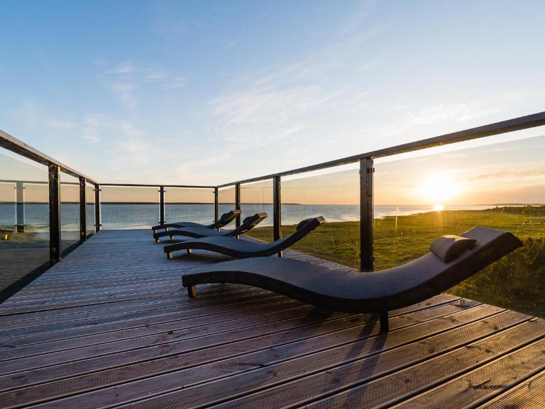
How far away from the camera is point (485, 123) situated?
210 cm

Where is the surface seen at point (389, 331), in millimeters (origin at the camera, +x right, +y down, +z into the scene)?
(700, 765, 1757)

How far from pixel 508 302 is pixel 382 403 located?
1.77 m

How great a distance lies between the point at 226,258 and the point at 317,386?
129 inches

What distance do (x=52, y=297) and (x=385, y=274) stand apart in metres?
2.72

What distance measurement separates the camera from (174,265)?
3.76 metres

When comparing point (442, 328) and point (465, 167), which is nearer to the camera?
point (442, 328)

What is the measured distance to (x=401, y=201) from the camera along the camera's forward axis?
11.4 feet

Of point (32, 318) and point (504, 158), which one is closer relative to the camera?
point (32, 318)

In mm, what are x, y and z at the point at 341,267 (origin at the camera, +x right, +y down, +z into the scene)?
(830, 759, 3511)

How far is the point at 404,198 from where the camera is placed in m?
3.47

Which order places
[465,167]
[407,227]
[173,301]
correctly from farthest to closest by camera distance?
[407,227] > [465,167] > [173,301]

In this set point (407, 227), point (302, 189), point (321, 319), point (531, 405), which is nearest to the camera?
point (531, 405)

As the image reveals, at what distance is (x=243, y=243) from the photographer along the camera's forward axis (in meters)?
3.95

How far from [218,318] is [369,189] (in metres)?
2.02

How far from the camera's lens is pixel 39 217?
11.8 ft

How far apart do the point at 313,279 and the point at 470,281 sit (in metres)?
1.42

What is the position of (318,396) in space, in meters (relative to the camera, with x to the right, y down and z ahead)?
(0.18, 0.75, 1.13)

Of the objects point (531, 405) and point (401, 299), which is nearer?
point (531, 405)

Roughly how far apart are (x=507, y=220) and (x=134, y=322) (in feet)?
9.77

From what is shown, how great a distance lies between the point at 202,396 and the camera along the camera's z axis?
1.13m

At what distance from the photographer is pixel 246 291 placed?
2.59 meters

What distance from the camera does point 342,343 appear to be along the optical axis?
1.59 metres
